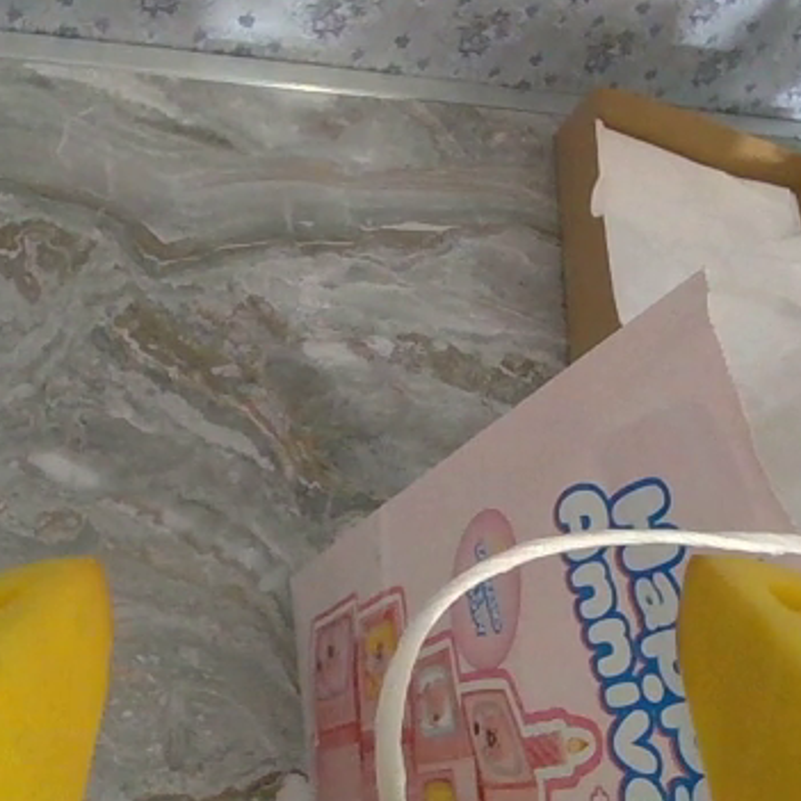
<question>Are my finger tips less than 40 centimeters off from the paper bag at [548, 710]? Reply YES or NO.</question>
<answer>YES</answer>
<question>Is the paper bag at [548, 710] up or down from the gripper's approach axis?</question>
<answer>down</answer>
